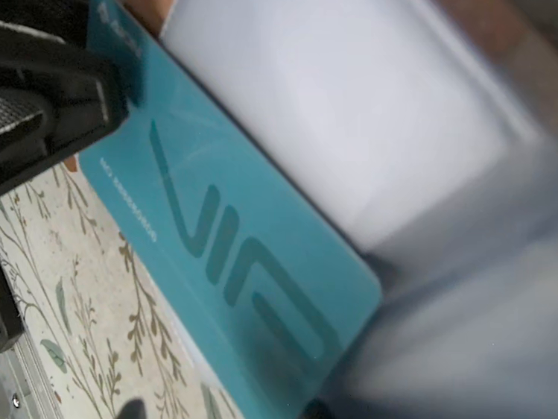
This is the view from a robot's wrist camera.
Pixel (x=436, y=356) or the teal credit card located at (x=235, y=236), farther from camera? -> The teal credit card located at (x=235, y=236) is the more distant one.
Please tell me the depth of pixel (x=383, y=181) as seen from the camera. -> About 7.5cm from the camera.
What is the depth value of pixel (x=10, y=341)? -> About 29.2cm from the camera.
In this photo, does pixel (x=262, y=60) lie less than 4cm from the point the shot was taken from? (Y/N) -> N.
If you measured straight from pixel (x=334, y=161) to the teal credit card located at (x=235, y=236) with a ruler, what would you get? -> Estimated: 3.1cm.
